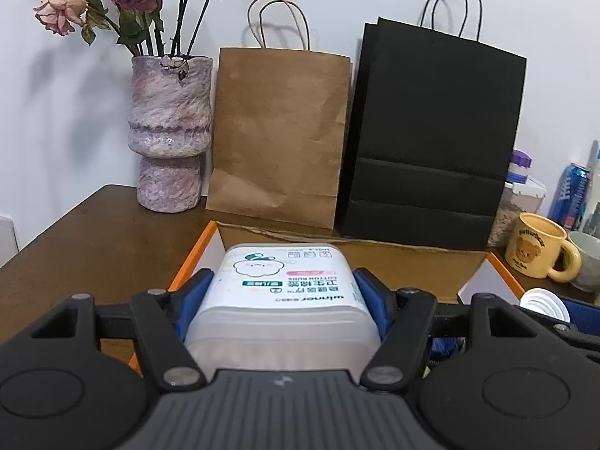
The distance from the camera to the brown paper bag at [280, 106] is 51.3 centimetres.
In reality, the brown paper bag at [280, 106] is 20.6 centimetres wide.
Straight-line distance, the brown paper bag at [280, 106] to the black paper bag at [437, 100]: 23.3 centimetres.
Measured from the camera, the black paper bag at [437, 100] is 44.7 centimetres away.
